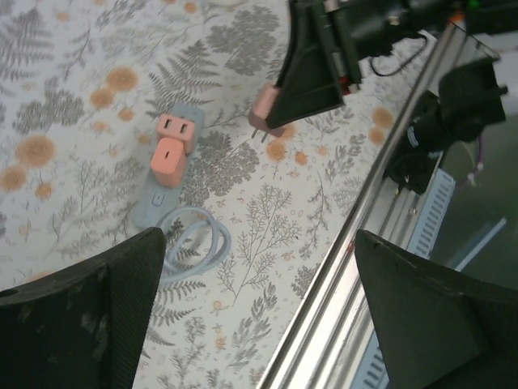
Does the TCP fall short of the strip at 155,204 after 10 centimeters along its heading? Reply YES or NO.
YES.
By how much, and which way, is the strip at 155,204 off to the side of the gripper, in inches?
4.7 to the left
